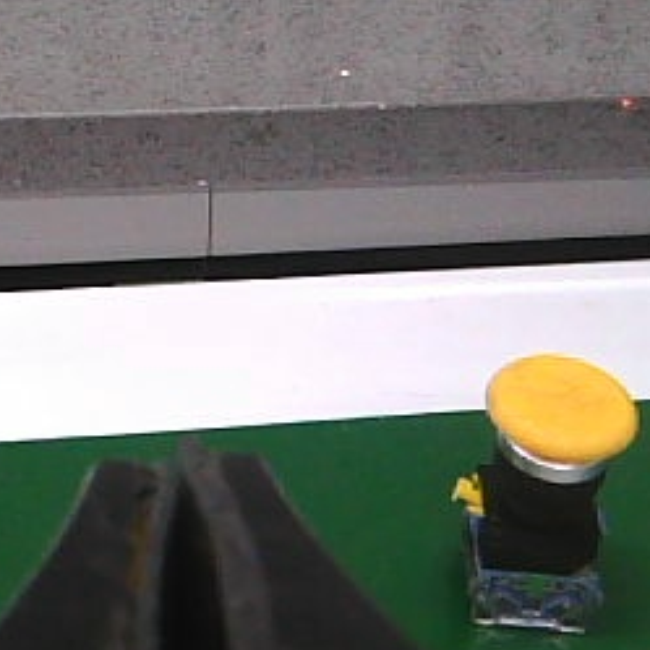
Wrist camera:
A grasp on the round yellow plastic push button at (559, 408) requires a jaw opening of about 3.9 centimeters.
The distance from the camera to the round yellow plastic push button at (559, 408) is 34.6 centimeters.
